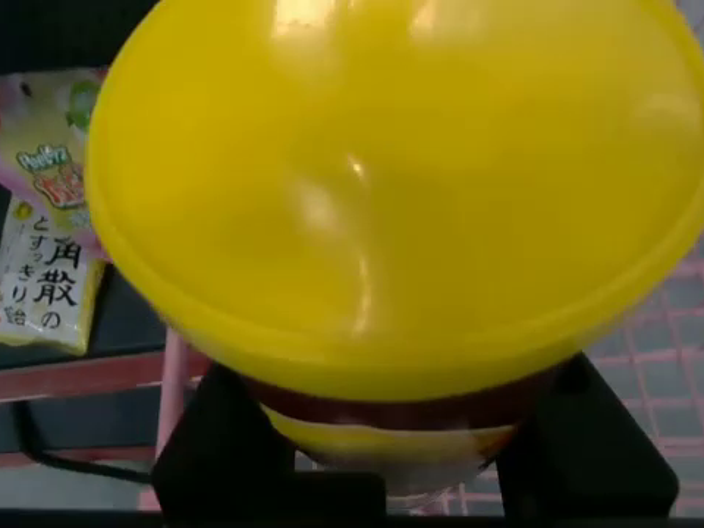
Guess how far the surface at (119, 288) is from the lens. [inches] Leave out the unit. 17.9
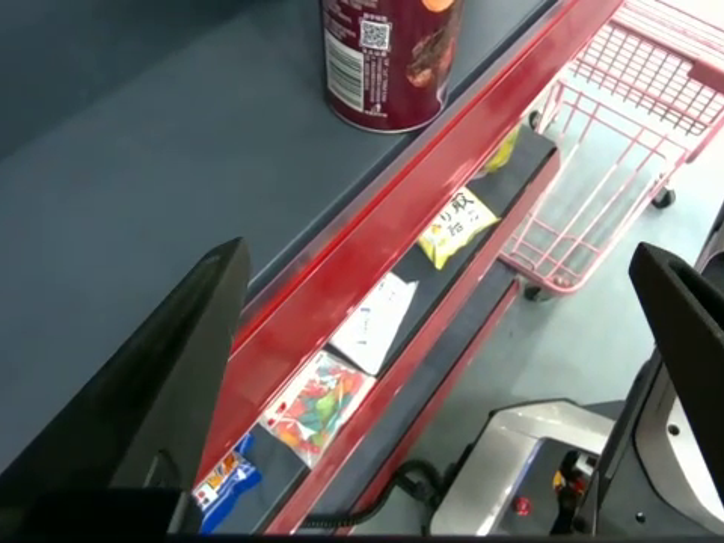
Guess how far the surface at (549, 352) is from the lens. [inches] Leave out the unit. 46.7
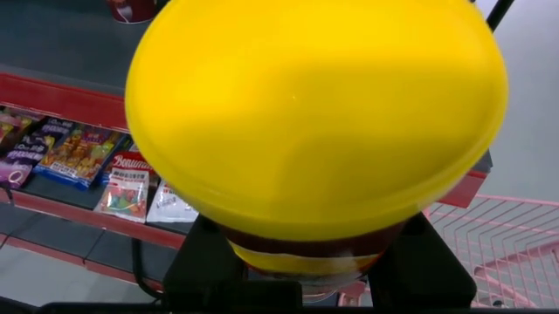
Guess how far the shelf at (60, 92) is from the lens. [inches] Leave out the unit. 12.1
